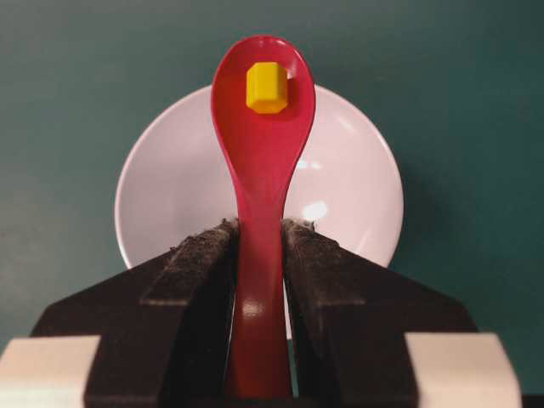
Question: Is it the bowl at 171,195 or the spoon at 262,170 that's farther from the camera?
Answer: The bowl, I'd say.

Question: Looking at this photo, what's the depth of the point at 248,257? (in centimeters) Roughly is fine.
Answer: Close to 16 centimeters.

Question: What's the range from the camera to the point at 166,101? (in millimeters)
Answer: Estimated at 404 millimeters.

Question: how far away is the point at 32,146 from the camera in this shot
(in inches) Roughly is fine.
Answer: Looks like 15 inches.

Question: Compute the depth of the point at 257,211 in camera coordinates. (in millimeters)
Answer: It's 165 millimeters away.

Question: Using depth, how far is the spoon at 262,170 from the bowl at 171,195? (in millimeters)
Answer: Around 174 millimeters, point to point.

